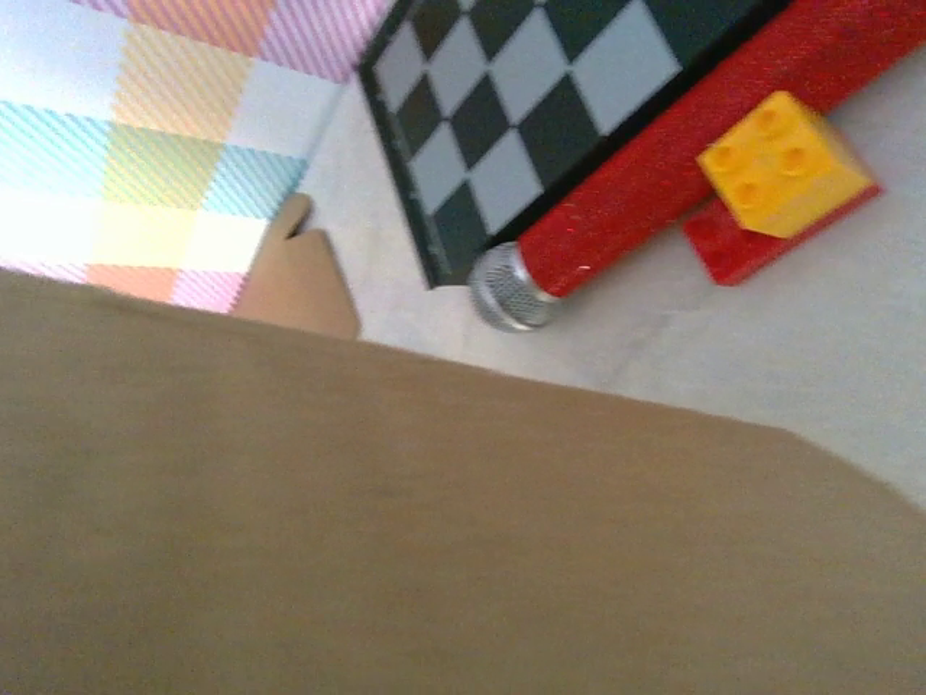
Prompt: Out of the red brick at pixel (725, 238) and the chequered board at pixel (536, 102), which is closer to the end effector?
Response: red brick

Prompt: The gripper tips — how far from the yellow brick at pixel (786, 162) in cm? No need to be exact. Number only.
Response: 16

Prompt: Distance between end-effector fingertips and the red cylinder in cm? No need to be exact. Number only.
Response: 19

